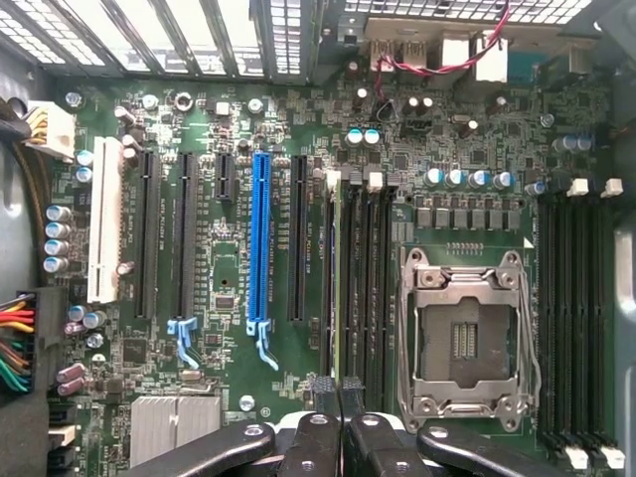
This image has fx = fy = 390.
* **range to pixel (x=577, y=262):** 8.8in.
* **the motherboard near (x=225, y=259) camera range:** 8.6in.
